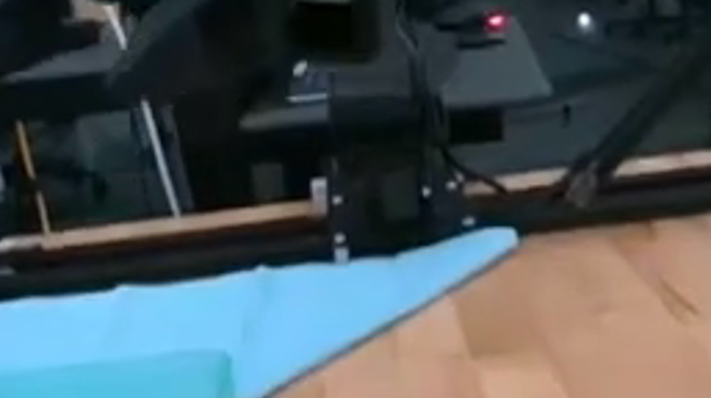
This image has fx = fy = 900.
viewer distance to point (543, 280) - 671 millimetres
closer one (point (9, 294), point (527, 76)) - Point (9, 294)
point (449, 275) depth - 687 millimetres
